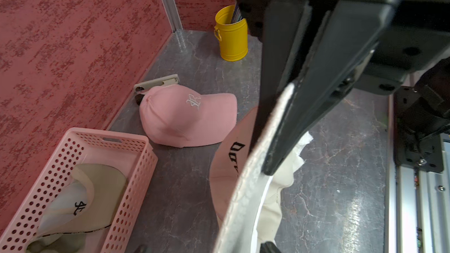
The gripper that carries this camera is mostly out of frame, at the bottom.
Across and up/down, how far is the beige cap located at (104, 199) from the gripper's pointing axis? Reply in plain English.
The sideways and vertical offset from the gripper's axis to the beige cap located at (104, 199) is 23.9 cm left and 22.2 cm down.
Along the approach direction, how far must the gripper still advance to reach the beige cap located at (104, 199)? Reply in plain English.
Along where the gripper points, the separation between its tips and the beige cap located at (104, 199) is 28.2 cm.
